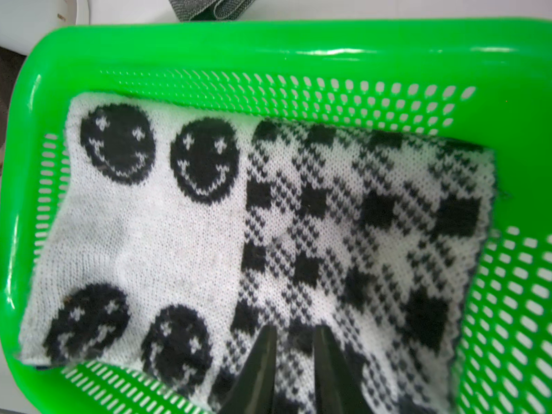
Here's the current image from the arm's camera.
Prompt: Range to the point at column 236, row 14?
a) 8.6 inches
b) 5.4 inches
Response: a

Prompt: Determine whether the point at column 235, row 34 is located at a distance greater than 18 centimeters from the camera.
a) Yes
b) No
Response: b

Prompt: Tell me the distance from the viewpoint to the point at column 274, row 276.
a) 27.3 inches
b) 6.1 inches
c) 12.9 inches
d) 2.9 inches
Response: b

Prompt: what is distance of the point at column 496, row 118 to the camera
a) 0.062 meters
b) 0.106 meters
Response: b

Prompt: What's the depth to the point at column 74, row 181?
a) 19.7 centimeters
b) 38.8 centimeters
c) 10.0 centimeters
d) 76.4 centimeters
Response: a

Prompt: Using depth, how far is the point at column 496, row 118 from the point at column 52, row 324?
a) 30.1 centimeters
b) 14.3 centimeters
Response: a

